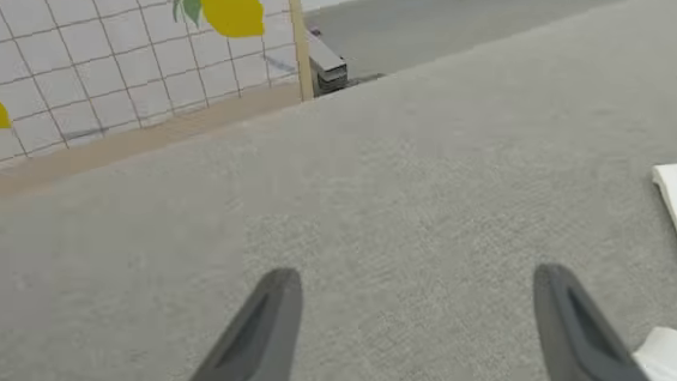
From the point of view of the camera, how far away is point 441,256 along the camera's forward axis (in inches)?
10.50

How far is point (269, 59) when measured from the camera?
907 millimetres

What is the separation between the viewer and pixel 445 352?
0.745ft

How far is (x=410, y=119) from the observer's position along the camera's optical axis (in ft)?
1.183

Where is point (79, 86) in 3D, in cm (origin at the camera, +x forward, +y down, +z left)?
(80.2, -13.4, 33.3)

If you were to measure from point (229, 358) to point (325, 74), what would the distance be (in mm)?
920

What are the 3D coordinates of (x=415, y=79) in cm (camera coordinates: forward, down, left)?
(39.8, -7.5, -5.2)

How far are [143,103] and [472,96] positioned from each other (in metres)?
0.601

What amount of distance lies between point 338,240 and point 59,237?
140 millimetres

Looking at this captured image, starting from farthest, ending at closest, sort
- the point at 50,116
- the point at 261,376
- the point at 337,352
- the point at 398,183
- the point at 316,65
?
the point at 316,65, the point at 50,116, the point at 398,183, the point at 337,352, the point at 261,376

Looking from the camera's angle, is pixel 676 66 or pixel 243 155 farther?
pixel 676 66

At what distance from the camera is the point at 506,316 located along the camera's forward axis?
0.239m

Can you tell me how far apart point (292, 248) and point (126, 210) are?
3.90 inches

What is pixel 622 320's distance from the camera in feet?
0.766

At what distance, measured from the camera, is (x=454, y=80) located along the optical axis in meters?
0.395

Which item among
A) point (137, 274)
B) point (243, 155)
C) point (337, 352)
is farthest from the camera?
point (243, 155)

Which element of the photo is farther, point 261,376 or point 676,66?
point 676,66

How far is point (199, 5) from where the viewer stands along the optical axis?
0.813 metres

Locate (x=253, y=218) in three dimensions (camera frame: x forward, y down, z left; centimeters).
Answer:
(29.9, 1.4, 4.2)

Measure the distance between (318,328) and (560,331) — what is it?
0.537ft

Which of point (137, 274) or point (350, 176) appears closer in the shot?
point (137, 274)

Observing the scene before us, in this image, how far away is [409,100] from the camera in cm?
37.9

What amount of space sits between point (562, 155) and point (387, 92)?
12.4 cm
